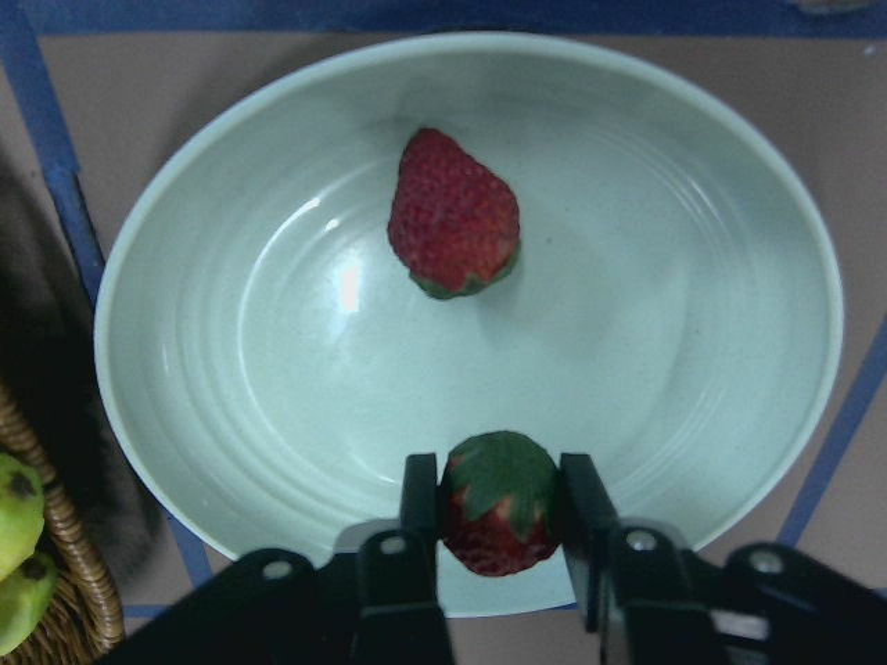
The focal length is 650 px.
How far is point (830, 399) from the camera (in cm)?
21.8
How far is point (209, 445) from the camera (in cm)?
19.6
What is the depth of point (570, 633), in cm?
30.1
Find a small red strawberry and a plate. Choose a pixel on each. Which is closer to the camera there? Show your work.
Small red strawberry: at (453, 229), depth ~ 14.1 cm
Plate: at (657, 338), depth ~ 18.9 cm
Compare the depths: 14.1 < 18.9
Answer: small red strawberry
